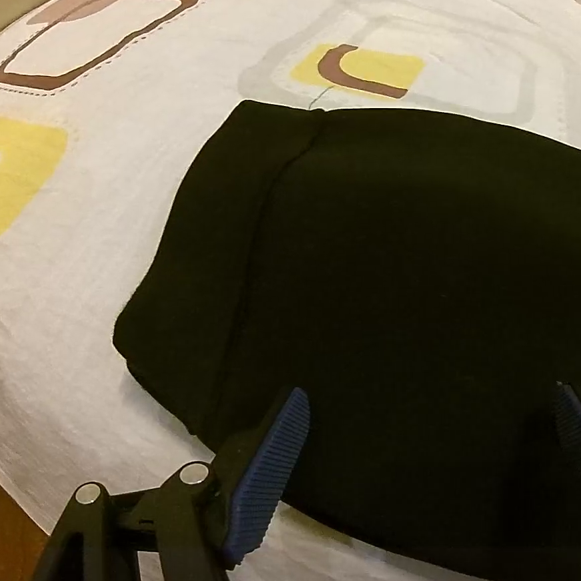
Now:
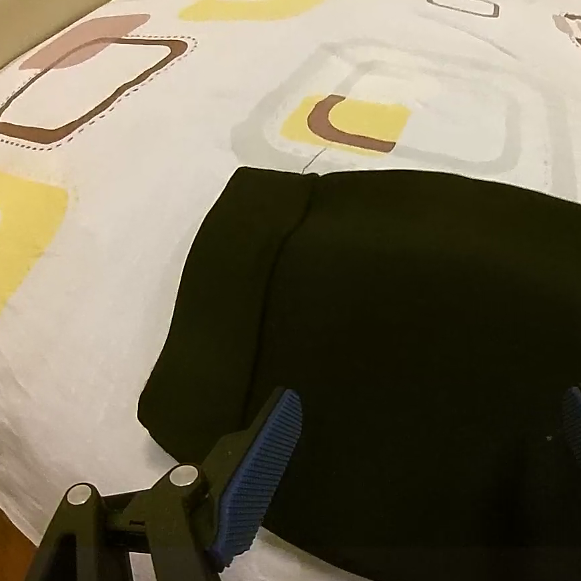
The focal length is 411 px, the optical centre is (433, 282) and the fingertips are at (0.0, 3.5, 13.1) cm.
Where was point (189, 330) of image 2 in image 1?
[174, 260]
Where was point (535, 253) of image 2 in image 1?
[551, 194]
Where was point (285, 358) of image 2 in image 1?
[276, 294]
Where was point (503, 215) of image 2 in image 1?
[515, 157]
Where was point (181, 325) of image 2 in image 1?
[167, 254]
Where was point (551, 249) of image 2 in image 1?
[567, 193]
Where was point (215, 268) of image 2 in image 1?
[207, 196]
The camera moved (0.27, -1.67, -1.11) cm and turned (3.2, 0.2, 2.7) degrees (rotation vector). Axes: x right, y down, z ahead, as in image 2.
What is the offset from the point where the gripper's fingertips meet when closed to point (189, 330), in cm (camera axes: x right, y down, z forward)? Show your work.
Match in image 1: (174, 260)
Lens distortion: too large to triangulate
Depth by eye ≈ 13.9 cm
Right of the camera ≈ -9.5 cm
Down from the camera ≈ 1.9 cm
Offset = (right, down, depth) - fingertips = (-9.5, 1.9, 13.9) - (0.0, 3.5, 13.1) = (-9.5, -1.6, 0.8) cm
Would the fingertips close on that exact spot? no
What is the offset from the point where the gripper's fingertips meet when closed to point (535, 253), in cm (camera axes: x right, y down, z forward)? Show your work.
Match in image 1: (551, 194)
Lens distortion: small
Without the rotation = (551, 194) rotated by (-3.2, -0.2, -2.7) degrees = (545, 212)
Shift in y = 212 - 253 = -41 px
Pixels from centre = 212 - 282 = -70 px
Depth = (focal length * move down - pixels from centre * move ahead) / shift = (411 * (-1.67) - (-70) * (-1.11)) / (-41) = (-686.37 - 77.7) / (-41) = -764.07 / (-41) = 18.6 cm
Right of the camera = (x - centre x) * depth / focal length = (535 - 433) * 18.6 / 411 = 4.6 cm
Down from the camera = (y - centre y) * depth / focal length = (253 - 282) * 18.6 / 411 = -1.3 cm
Offset = (right, down, depth) - fingertips = (4.6, -1.3, 18.6) - (0.0, 3.5, 13.1) = (4.6, -4.8, 5.5) cm
Would the fingertips close on that exact spot? no
